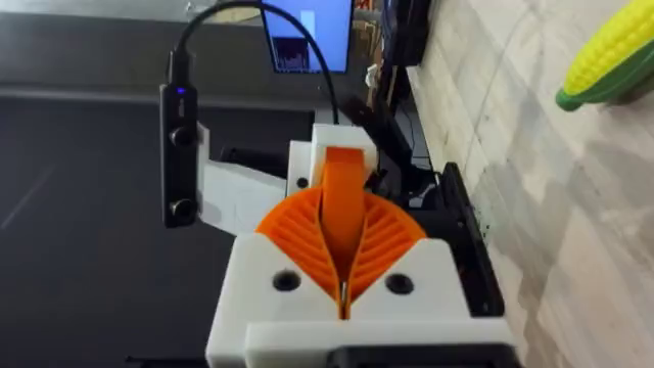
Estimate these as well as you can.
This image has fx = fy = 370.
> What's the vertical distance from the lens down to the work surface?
~173 millimeters
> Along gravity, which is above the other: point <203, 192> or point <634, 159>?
point <203, 192>
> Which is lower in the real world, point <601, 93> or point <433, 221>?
point <601, 93>
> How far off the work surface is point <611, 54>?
~30 millimeters
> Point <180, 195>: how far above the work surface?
~289 millimeters
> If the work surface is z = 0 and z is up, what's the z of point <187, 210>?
~283 millimeters
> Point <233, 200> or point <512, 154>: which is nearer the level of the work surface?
point <512, 154>
